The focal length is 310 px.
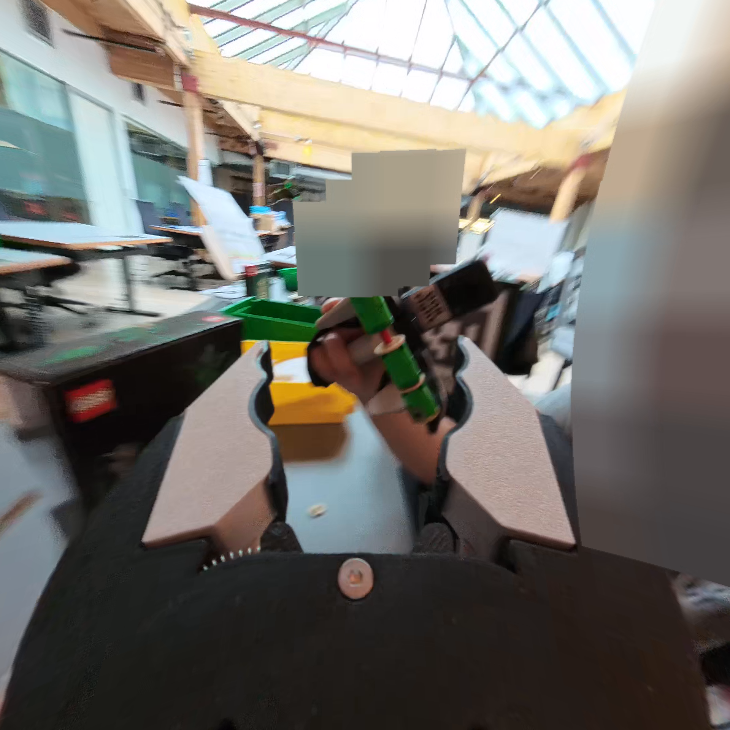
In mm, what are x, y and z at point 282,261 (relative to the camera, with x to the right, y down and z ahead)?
(-532, -666, 1970)

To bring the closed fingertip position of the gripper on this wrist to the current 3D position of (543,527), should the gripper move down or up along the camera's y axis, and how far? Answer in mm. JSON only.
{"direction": "down", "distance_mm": 47}

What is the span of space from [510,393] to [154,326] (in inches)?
12.94

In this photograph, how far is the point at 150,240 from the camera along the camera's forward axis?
262.5 centimetres

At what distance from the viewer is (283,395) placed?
1.881 ft

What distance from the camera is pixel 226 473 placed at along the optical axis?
72 mm

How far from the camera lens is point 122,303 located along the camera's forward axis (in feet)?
10.676

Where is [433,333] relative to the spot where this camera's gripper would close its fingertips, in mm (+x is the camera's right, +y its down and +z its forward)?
(159, -58, 558)

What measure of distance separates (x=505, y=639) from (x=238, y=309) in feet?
3.273

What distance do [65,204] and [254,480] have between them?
6.718 m

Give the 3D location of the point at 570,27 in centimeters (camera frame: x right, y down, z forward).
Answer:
(313.5, -516.3, 468.1)

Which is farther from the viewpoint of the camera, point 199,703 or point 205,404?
point 205,404

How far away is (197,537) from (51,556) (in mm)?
460

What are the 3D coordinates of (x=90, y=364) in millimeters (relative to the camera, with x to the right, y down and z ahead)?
(-194, -1, 216)

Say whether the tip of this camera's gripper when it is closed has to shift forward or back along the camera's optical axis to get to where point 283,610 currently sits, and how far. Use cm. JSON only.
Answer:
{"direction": "back", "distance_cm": 10.6}

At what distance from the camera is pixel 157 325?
1.005ft

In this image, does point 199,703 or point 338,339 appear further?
point 338,339

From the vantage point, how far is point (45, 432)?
206 millimetres

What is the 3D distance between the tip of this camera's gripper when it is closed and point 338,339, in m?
0.113

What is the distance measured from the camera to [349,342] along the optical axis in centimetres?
27.4

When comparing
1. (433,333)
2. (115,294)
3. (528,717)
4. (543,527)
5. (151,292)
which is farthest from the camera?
(151,292)

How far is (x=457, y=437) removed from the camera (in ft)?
0.268

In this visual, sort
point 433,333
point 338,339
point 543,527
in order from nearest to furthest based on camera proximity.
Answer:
point 543,527, point 338,339, point 433,333

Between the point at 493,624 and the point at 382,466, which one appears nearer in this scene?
the point at 493,624

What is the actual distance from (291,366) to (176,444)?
65.5 centimetres

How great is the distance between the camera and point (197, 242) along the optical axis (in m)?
4.390

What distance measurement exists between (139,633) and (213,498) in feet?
0.080
